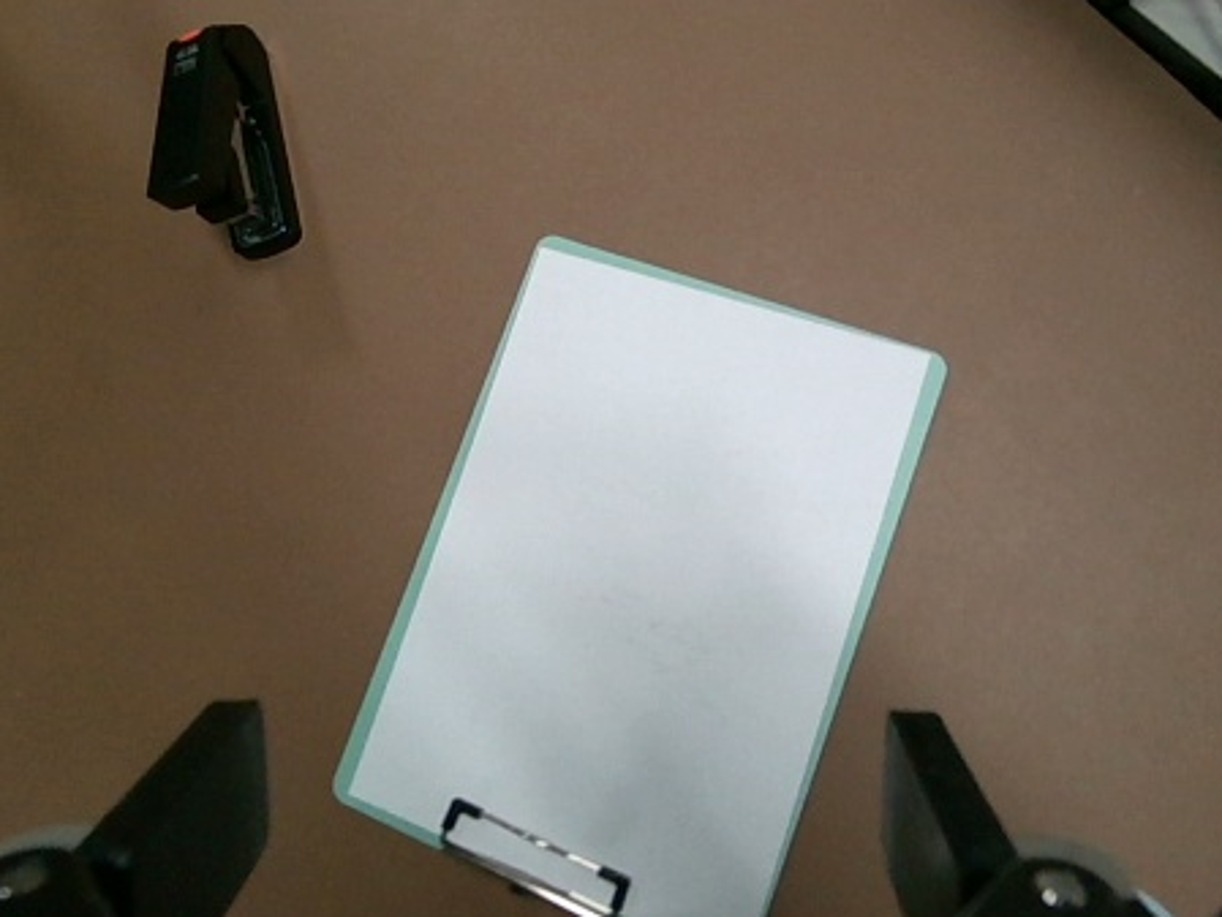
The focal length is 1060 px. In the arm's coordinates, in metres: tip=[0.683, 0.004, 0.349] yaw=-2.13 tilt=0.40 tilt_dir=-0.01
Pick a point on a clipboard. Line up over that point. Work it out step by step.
Clipboard: at (649, 608)
Spot straight below the gripper: (786, 632)
Gap right in the image ≈ -0.065 m
Gap up in the image ≈ 0.012 m
Image right, in the arm's axes = (cos(yaw), sin(yaw)) = (cos(-2.13), sin(-2.13)) = (-0.531, -0.848)
Image up, in the arm's axes = (-sin(yaw), cos(yaw)) = (0.848, -0.531)
Move = gap right · image right + gap up · image up = -0.065 · (-0.531, -0.848) + 0.012 · (0.848, -0.531) = (0.045, 0.049) m
New position = tip + move = (0.683, 0.004) + (0.045, 0.049) = (0.728, 0.053) m
Length of the move = √(0.045² + 0.049²) = 0.067 m
Lined up before moving (within 0.02 m)? 0.067 ≥ 0.02, so no
